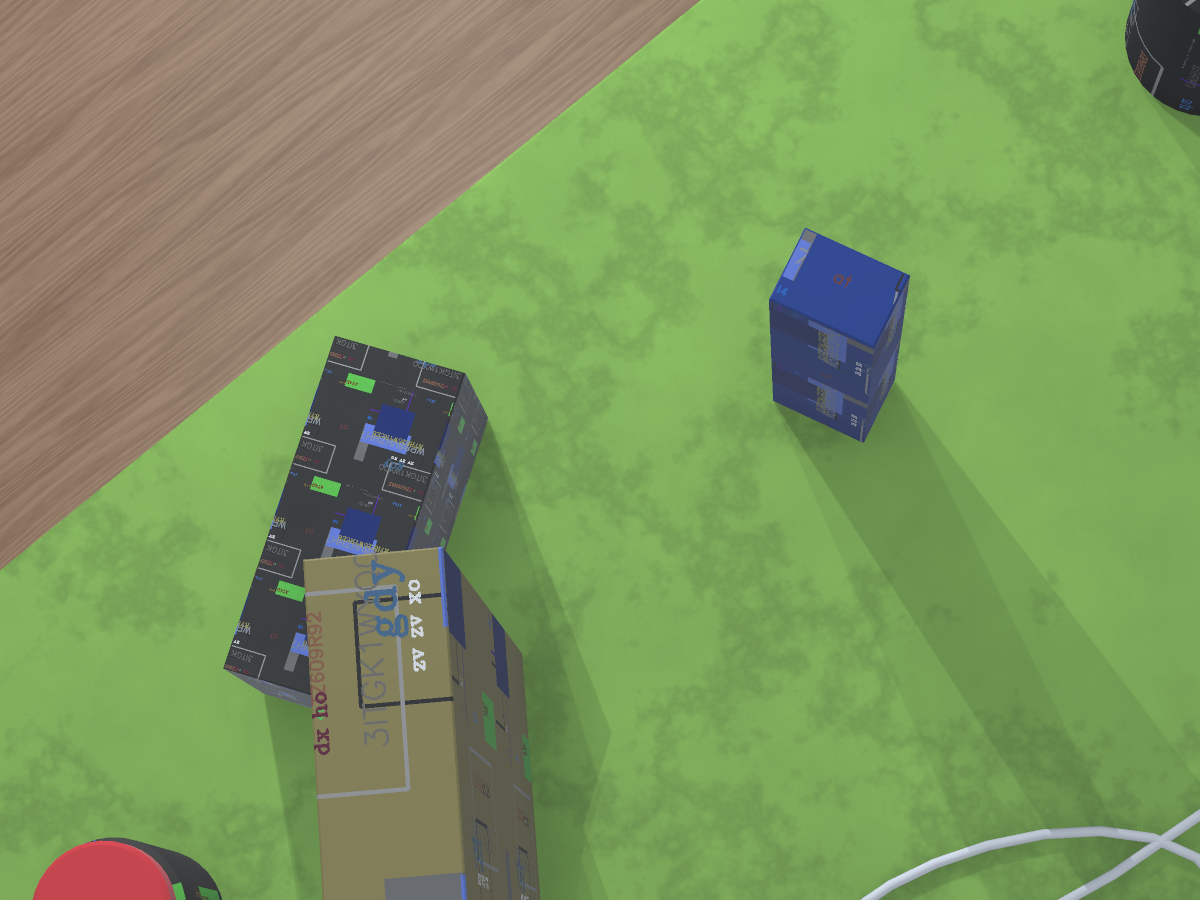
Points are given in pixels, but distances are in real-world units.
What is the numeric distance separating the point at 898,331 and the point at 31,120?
1258mm

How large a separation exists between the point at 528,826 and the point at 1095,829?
0.267m

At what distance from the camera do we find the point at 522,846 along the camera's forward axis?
4.011ft

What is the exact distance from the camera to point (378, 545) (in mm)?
1231

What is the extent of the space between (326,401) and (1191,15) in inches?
17.03

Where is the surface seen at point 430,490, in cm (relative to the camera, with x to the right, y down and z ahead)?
(-7.8, 1.9, 124.3)

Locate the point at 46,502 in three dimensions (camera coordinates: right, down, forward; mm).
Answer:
(-454, 43, 2219)

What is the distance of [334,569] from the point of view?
102.1cm

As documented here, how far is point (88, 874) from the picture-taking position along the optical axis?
1196 mm

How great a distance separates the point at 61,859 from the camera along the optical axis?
47.18 inches

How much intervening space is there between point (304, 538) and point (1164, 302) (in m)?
0.437

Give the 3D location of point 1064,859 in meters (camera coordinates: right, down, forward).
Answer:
(0.219, 0.193, 1.274)

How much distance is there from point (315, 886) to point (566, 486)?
228 millimetres

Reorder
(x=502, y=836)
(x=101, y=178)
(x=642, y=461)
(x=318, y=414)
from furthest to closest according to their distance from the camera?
1. (x=101, y=178)
2. (x=642, y=461)
3. (x=318, y=414)
4. (x=502, y=836)

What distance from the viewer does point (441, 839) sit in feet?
3.270

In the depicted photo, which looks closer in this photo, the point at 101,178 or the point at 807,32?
the point at 807,32

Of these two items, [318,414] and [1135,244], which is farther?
[1135,244]

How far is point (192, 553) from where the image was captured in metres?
1.335

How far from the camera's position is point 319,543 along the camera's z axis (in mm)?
1233

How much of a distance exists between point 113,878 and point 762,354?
404 millimetres

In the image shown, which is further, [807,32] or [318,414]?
[807,32]

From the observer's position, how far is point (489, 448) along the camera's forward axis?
4.382 feet

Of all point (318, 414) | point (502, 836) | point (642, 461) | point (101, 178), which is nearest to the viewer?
point (502, 836)
